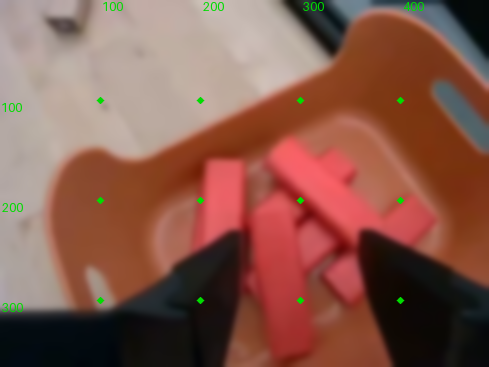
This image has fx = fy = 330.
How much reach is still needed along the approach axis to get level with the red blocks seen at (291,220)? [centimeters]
About 6.9cm.
